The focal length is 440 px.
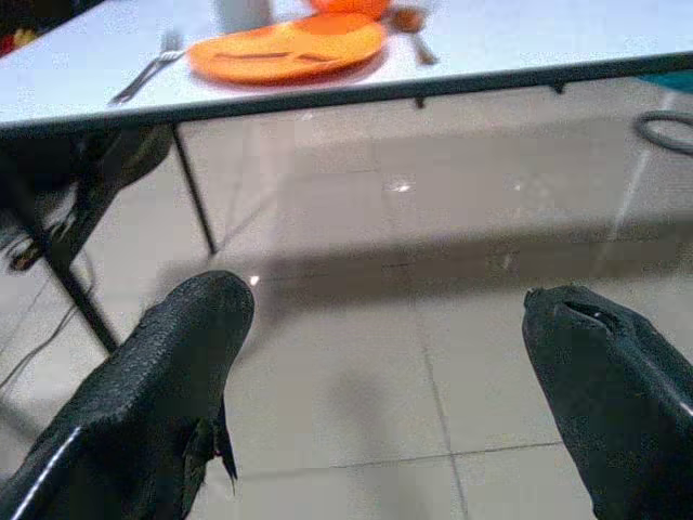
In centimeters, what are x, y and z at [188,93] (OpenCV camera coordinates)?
(-16.7, -17.3, 45.7)

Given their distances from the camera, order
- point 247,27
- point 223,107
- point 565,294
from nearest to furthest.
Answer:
point 565,294 → point 223,107 → point 247,27

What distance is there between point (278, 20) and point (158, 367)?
0.670m

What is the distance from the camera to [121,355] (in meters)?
0.066

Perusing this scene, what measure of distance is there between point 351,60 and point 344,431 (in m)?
0.676

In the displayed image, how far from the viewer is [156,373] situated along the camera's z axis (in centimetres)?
6.3

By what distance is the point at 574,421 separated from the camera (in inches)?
3.17

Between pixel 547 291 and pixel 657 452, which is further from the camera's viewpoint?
pixel 547 291

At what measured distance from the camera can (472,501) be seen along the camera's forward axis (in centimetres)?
77.1

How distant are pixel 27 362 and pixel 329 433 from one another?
72.4 cm

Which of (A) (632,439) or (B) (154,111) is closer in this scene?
(A) (632,439)

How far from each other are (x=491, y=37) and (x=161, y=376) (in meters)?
0.568

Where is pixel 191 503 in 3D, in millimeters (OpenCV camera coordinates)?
(-25, 39, 70)

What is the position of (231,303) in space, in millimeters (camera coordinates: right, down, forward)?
(-24, 9, 91)

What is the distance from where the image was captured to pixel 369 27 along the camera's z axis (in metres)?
0.536

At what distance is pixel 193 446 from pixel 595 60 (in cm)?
50.8

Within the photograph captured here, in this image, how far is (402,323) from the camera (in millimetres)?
1036

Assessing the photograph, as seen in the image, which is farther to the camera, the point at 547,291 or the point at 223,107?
the point at 223,107

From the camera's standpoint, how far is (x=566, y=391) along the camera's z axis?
0.271 ft

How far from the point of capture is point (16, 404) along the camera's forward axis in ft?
3.074

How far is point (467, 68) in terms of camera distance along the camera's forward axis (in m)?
0.448

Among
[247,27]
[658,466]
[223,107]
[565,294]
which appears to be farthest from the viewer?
[247,27]

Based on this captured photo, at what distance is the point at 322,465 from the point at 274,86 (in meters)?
0.672
